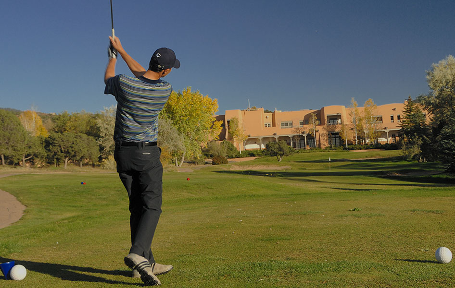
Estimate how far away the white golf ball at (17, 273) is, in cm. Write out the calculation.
Endpoints: (9, 272), (27, 272)
Actual span: about 19.1 cm
Span in the image = 27 - 9 = 18 px
Focal length: about 390 px
Depth = focal length * actual span / span in the image = 390 * 19.1 / 18 = 413.8 cm
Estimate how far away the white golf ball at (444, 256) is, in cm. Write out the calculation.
Endpoints: (434, 255), (452, 255)
Actual span: about 18.8 cm
Span in the image = 452 - 434 = 18 px
Depth = focal length * actual span / span in the image = 390 * 18.8 / 18 = 407.3 cm
